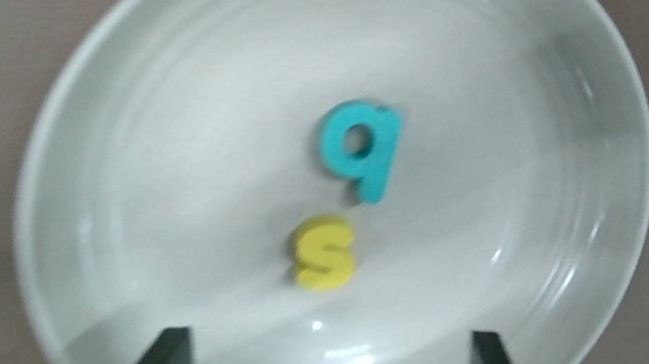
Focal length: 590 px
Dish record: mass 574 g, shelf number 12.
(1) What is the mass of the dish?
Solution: The dish has a mass of 574 g.
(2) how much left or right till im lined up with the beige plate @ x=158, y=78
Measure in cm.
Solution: Roughly 5.2 cm left for the beige plate @ x=158, y=78.
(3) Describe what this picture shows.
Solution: A shiny, pale round dish sits on a brownish surface with a teal letter and a yellow letter inside it, and two dark gripper tips show at the bottom edge.
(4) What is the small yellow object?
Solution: A letter S
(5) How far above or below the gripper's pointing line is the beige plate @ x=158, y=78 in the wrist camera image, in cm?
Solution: Shift 7.7 cm up to line up.
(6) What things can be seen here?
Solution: There is a pale dish, a teal letter, a yellow letter, a brownish surface and two dark gripper tips.
